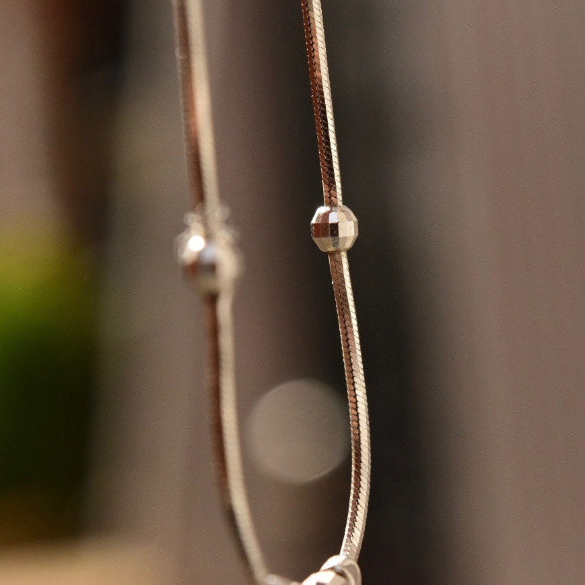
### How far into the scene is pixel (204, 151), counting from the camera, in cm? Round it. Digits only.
7

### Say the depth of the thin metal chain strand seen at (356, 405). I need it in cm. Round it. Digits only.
9

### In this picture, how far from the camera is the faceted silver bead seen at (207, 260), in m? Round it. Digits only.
0.07

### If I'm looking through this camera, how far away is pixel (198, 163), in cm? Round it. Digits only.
7

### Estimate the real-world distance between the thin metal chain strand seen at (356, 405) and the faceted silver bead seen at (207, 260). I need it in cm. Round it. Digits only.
2

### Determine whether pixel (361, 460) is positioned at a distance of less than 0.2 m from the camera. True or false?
true

